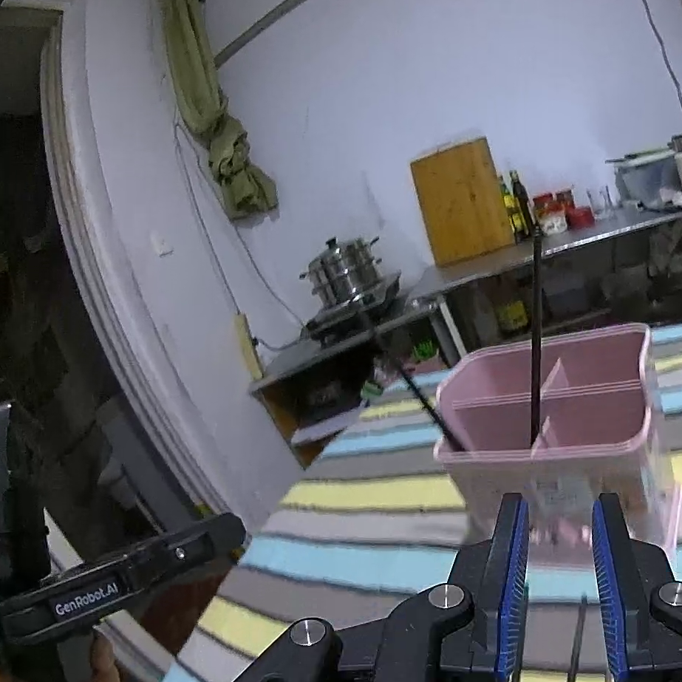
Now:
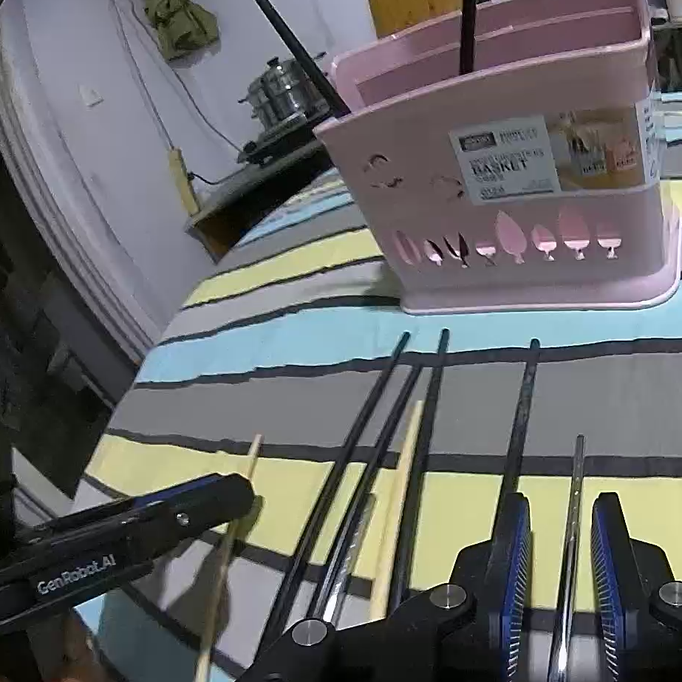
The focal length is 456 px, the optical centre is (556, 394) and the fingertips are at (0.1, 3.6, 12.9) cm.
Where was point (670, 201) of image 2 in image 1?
[672, 485]
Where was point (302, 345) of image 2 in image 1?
[416, 576]
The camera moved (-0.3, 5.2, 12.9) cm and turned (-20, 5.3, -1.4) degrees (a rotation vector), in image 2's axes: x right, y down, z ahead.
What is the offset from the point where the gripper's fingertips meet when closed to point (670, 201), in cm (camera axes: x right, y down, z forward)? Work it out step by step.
Same point in image 1: (672, 485)
Lens distortion: too large to triangulate
Estimated depth ≈ 22.2 cm
Right of the camera ≈ 6.1 cm
Down from the camera ≈ -10.3 cm
From the fingertips = (right, down, depth) - fingertips = (6.1, -10.3, 22.2) - (0.1, 3.6, 12.9) = (6.0, -13.9, 9.3) cm
Between the fingers? no
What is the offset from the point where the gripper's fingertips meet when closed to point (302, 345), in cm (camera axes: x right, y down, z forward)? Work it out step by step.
Same point in image 1: (416, 576)
Lens distortion: too large to triangulate
Estimated depth ≈ 23.7 cm
Right of the camera ≈ -14.9 cm
Down from the camera ≈ -2.9 cm
From the fingertips = (right, down, depth) - fingertips = (-14.9, -2.9, 23.7) - (0.1, 3.6, 12.9) = (-15.0, -6.5, 10.8) cm
Between the fingers? no
